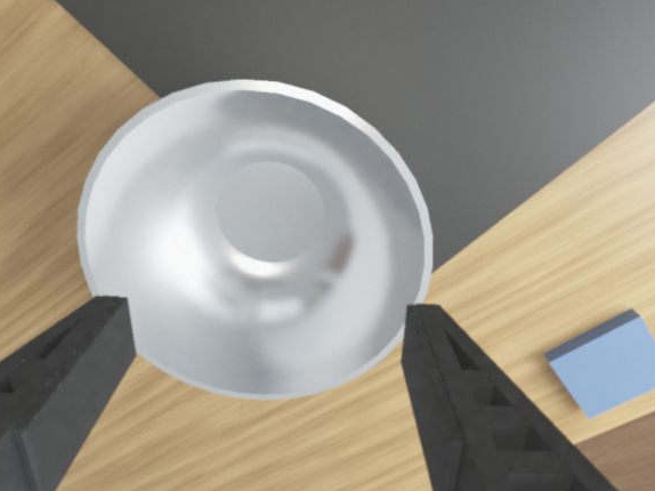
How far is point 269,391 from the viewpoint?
0.673 feet

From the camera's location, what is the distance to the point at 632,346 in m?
0.253

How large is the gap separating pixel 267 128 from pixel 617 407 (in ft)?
0.853

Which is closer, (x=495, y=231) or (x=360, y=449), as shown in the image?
(x=495, y=231)

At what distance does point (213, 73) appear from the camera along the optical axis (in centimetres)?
19.9

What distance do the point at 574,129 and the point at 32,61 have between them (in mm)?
242

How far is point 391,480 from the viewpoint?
0.310 meters

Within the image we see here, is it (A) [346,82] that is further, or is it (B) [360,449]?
(B) [360,449]

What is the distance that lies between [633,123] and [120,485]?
36.9 cm

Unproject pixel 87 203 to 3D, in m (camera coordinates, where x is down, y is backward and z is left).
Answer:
(-0.015, -0.165, 0.087)

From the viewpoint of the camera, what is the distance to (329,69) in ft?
0.650

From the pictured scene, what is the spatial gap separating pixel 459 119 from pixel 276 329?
0.429 ft

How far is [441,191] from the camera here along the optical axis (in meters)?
0.222

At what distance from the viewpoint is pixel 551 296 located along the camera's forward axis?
0.249 metres

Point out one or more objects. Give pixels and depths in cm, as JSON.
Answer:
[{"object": "tile", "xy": [611, 363], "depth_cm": 25.8}, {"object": "bowl", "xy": [256, 239], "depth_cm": 22.9}]

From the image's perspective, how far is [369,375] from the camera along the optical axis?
10.71 inches

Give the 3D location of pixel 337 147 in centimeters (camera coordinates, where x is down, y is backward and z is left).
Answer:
(-4.2, -19.7, -0.4)

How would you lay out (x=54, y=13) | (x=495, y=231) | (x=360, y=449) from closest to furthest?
(x=54, y=13) → (x=495, y=231) → (x=360, y=449)
